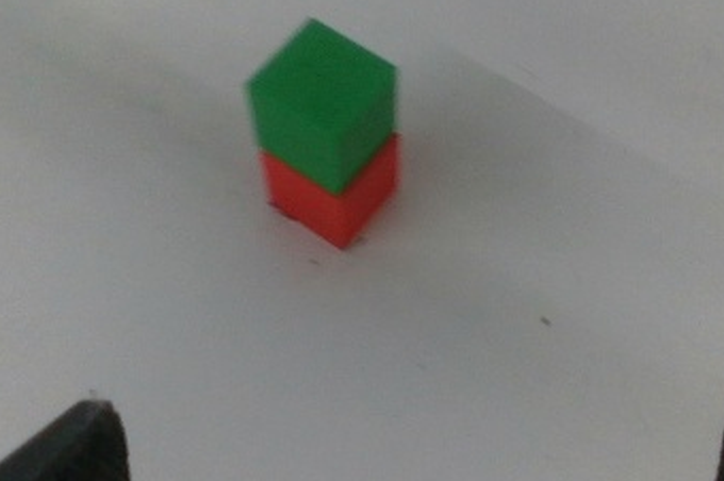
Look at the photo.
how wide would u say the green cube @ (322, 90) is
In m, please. 0.068 m
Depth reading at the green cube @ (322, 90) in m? 0.428 m
